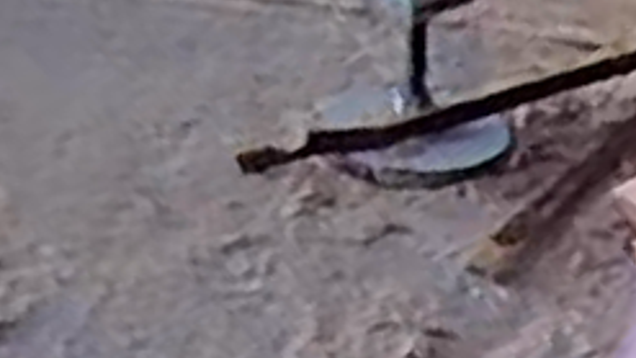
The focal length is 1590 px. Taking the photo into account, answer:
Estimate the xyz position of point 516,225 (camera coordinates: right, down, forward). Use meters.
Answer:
(0.110, 0.026, 0.877)

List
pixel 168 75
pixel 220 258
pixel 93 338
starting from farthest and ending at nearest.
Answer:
pixel 168 75 → pixel 220 258 → pixel 93 338

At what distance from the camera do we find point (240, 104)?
1044 millimetres

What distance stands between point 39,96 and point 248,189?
19.8 cm

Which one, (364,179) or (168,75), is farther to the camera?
(168,75)

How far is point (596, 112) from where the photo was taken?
39.22 inches

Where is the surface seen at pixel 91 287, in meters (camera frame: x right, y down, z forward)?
(-0.117, 0.056, 0.816)

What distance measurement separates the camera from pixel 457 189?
2.973ft

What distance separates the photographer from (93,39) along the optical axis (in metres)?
1.150

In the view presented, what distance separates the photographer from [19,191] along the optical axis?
0.910 m

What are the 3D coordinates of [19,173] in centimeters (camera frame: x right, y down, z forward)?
(-17.5, -0.3, 93.1)

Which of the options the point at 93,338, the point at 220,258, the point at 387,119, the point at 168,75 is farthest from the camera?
the point at 168,75

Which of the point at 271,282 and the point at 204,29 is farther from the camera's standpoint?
the point at 204,29

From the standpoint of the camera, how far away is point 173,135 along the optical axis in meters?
1.008

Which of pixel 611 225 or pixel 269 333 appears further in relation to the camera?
pixel 611 225

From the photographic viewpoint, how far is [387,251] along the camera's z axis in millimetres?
860

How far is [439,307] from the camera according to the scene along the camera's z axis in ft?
2.610

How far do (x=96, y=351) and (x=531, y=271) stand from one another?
23.1cm

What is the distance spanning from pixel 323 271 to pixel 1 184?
208mm

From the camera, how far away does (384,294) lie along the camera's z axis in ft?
2.651

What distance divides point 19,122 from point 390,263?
29.1cm

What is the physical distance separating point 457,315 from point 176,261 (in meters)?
0.157

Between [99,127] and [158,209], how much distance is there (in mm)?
133
